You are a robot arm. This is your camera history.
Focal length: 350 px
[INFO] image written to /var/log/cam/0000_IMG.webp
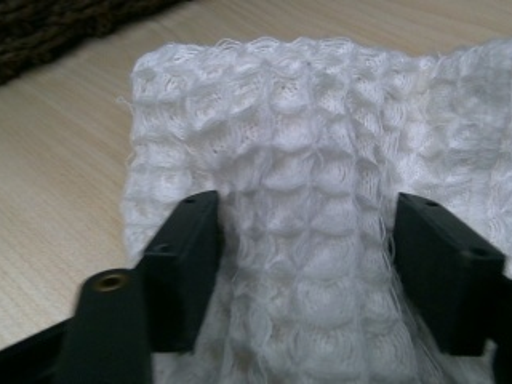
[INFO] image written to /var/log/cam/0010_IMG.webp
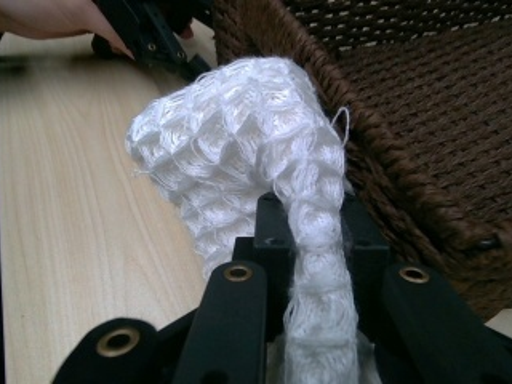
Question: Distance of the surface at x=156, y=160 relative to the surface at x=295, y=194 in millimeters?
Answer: Approximately 50 mm

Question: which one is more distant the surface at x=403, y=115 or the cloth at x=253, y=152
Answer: The surface at x=403, y=115

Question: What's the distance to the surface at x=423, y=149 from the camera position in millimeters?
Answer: Approximately 251 mm

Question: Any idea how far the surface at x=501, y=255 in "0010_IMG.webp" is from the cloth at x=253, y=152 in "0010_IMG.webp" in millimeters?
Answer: Approximately 65 mm

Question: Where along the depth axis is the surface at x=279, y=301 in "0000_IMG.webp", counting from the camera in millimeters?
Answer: Approximately 75 mm

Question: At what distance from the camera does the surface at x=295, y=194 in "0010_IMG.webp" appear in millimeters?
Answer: Approximately 85 mm

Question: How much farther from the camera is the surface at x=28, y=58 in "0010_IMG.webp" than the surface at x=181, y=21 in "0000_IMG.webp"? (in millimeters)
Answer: 186 mm

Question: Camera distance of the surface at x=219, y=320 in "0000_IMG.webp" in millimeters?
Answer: Approximately 84 mm

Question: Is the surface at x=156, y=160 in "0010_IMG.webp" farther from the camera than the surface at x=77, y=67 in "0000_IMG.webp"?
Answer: No

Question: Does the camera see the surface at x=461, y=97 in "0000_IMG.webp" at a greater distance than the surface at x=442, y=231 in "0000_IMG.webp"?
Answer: Yes

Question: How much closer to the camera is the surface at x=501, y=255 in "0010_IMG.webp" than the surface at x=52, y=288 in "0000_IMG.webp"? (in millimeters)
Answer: 31 mm

